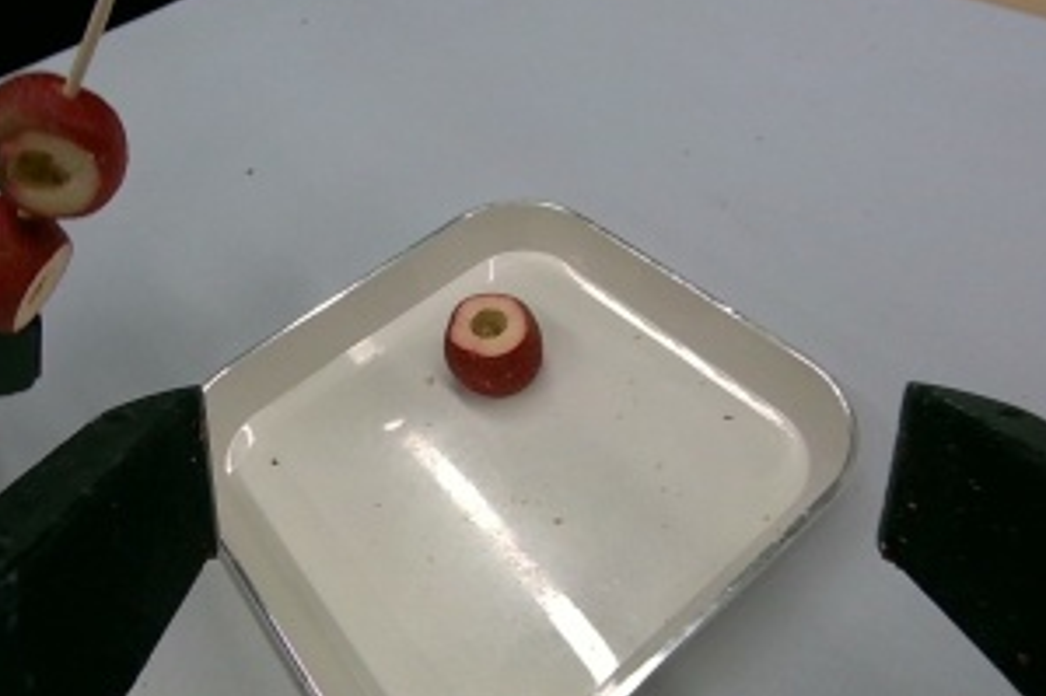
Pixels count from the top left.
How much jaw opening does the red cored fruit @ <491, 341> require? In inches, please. 1.1
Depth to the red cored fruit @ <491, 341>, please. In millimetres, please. 223
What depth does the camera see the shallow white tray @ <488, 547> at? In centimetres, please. 20.3
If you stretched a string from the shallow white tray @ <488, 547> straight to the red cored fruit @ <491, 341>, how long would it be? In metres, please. 0.059
